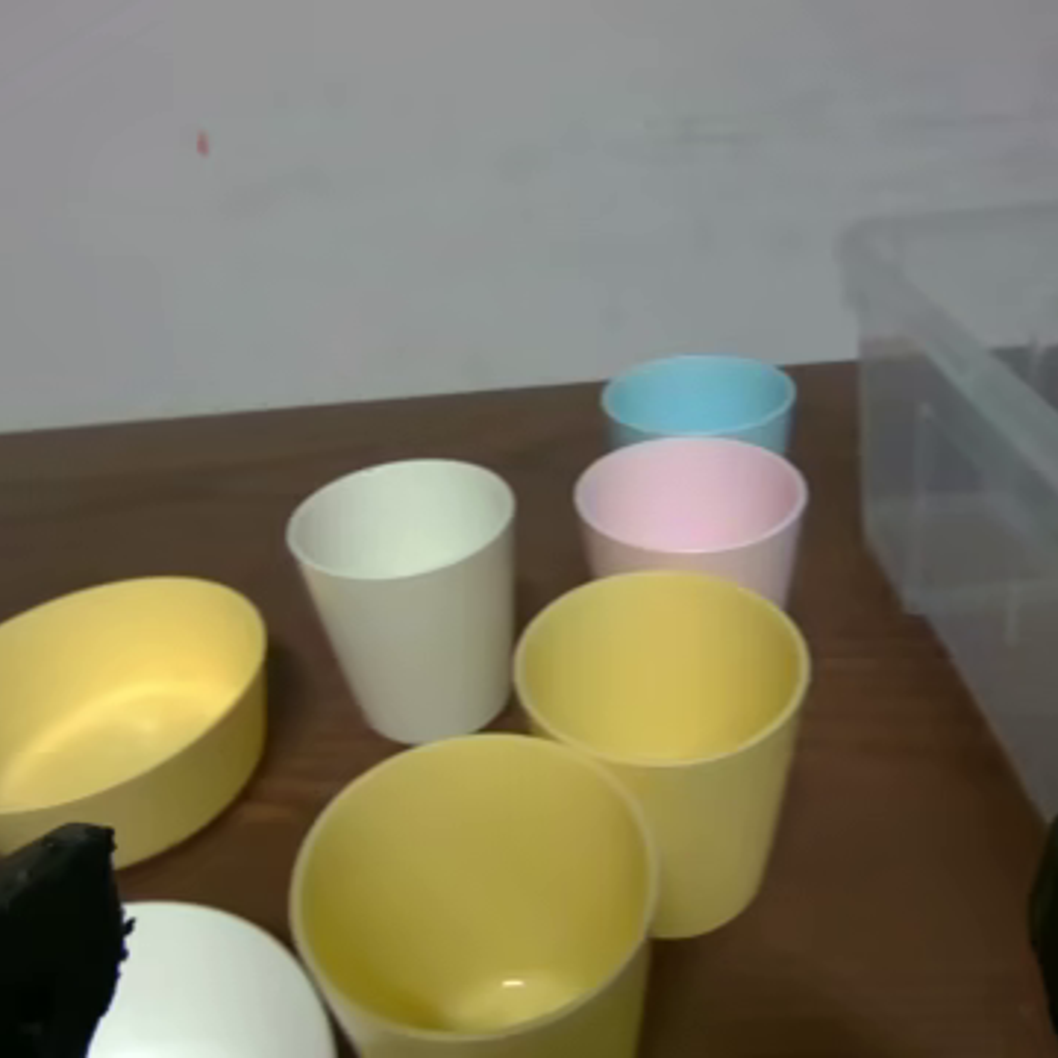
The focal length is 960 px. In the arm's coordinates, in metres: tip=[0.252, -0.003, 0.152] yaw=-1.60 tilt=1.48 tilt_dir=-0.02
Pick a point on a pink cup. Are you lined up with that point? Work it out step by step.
Pink cup: pixel (689, 501)
Spot straight below the gripper: below the picture
Gap right in the picture ≈ 0.042 m
Gap up in the picture ≈ 0.246 m
Picture right, in the arm's axes = (cos(yaw), sin(yaw)) = (cos(-1.60), sin(-1.60)) = (-0.029, -1.000)
Picture up, in the arm's axes = (-sin(yaw), cos(yaw)) = (1.000, -0.029)
Move = gap right × picture right + gap up × picture up = 0.042 × (-0.029, -1.000) + 0.246 × (1.000, -0.029) = (0.245, -0.049) m
Goal = tip + move = (0.252, -0.003) + (0.245, -0.049) = (0.497, -0.052) m
Length of the move = √(0.245² + (-0.049)²) = 0.250 m
Lined up (within 0.02 m)? 0.250 ≥ 0.02, so no
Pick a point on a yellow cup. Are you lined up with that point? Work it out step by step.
Yellow cup: pixel (474, 865)
Spot straight below the gripper: below the picture
Gap right in the picture ≈ -0.029 m
Gap up in the picture ≈ 0.099 m
Picture right, in the arm's axes = (cos(yaw), sin(yaw)) = (cos(-1.60), sin(-1.60)) = (-0.029, -1.000)
Picture up, in the arm's axes = (-sin(yaw), cos(yaw)) = (1.000, -0.029)
Move = gap right × picture right + gap up × picture up = -0.029 × (-0.029, -1.000) + 0.099 × (1.000, -0.029) = (0.100, 0.026) m
Goal = tip + move = (0.252, -0.003) + (0.100, 0.026) = (0.352, 0.023) m
Length of the move = √(0.100² + 0.026²) = 0.103 m
Lined up (within 0.02 m)? 0.103 ≥ 0.02, so no
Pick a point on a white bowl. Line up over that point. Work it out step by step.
White bowl: pixel (213, 997)
Spot straight below the gripper: below the picture
Gap right in the picture ≈ -0.096 m
Gap up in the picture ≈ 0.080 m
Picture right, in the arm's axes = (cos(yaw), sin(yaw)) = (cos(-1.60), sin(-1.60)) = (-0.029, -1.000)
Picture up, in the arm's axes = (-sin(yaw), cos(yaw)) = (1.000, -0.029)
Move = gap right × picture right + gap up × picture up = -0.096 × (-0.029, -1.000) + 0.080 × (1.000, -0.029) = (0.083, 0.094) m
Goal = tip + move = (0.252, -0.003) + (0.083, 0.094) = (0.335, 0.091) m
Length of the move = √(0.083² + 0.094²) = 0.125 m
Lined up before the move (within 0.02 m)? 0.125 ≥ 0.02, so no
